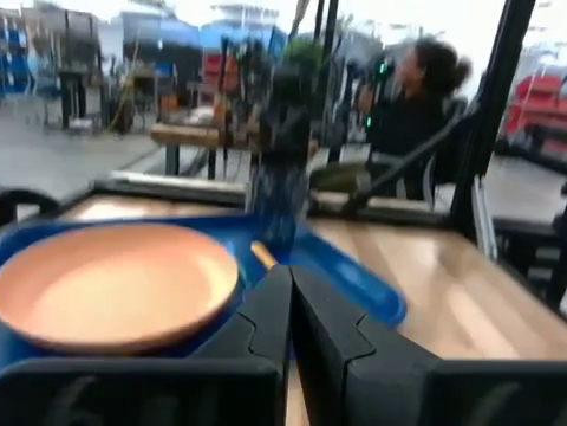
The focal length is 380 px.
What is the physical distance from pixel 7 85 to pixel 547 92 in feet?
23.881

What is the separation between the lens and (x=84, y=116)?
5.234m

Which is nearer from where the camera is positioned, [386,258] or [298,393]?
[298,393]

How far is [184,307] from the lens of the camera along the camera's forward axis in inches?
16.25

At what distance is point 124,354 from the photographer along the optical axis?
1.089 ft

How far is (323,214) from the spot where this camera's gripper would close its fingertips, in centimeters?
66.5

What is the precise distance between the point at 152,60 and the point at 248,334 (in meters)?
5.717

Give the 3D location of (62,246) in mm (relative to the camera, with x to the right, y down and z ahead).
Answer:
(-282, 43, 466)

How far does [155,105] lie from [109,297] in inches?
210.73

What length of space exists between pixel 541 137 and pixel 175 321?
32.79 inches

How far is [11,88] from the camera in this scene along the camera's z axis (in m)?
4.939

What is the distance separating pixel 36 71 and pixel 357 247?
5.923 m

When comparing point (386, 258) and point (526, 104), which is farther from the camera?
point (526, 104)

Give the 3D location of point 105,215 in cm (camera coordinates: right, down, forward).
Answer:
(-31.3, 0.5, 65.2)

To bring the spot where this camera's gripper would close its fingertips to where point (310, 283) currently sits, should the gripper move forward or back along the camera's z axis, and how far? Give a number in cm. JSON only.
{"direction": "back", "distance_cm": 1.9}

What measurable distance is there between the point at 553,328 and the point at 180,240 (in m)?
0.486

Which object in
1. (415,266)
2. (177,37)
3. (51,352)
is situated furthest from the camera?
(177,37)

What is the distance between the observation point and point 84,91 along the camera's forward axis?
5.147m

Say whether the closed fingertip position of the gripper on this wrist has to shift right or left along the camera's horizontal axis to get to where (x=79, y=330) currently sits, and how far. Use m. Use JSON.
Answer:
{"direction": "left", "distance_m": 0.199}

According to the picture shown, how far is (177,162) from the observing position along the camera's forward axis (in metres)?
1.791

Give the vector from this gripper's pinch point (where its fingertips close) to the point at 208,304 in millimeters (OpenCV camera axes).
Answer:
(-84, 79, 300)

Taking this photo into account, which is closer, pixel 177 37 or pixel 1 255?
pixel 1 255

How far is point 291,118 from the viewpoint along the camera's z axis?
548 mm

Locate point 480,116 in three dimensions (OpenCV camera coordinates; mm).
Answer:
(352, -173, 709)

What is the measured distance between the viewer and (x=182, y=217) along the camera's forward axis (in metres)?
0.639

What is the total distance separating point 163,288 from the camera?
1.459 feet

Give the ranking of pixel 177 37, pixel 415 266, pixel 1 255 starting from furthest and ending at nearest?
pixel 177 37 → pixel 415 266 → pixel 1 255
